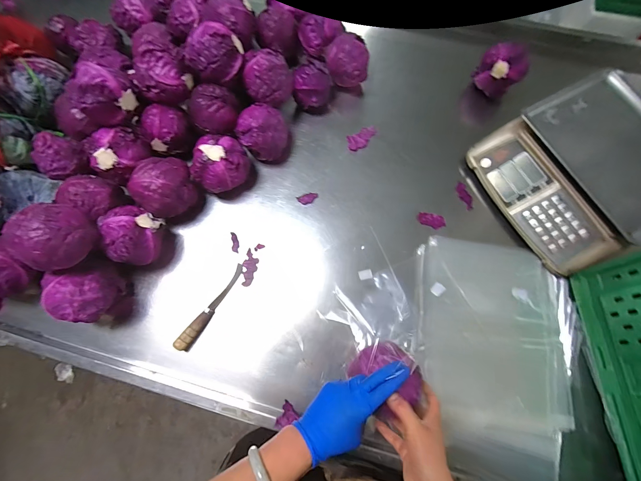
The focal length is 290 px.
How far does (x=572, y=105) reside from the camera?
2.015 feet

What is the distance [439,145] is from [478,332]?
0.448m

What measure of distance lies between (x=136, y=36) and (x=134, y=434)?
142.5 cm

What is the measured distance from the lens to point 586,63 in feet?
2.627

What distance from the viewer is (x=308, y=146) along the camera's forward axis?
2.404 ft

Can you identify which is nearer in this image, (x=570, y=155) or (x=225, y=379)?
(x=225, y=379)

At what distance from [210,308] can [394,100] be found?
2.206 feet

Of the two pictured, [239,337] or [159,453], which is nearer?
[239,337]

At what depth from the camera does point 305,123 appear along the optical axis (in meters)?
0.754

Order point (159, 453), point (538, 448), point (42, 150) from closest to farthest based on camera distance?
1. point (538, 448)
2. point (42, 150)
3. point (159, 453)

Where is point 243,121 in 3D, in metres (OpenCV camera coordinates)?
(-0.168, -0.258, 0.635)

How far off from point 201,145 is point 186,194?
4.19 inches

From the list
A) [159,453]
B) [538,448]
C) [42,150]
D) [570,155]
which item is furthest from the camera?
[159,453]

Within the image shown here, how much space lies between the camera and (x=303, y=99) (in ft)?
2.330

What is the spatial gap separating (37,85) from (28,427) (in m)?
1.356

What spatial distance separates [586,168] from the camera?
0.678m

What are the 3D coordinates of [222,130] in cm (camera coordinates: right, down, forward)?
(-22.1, -24.8, 65.9)

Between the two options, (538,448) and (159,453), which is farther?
(159,453)

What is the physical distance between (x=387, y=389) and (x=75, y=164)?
758 millimetres

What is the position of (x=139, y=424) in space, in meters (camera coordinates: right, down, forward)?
(-0.753, 0.765, 1.222)

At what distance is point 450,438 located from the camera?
0.540m

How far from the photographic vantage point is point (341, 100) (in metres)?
0.772

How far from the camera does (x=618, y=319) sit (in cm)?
52.2
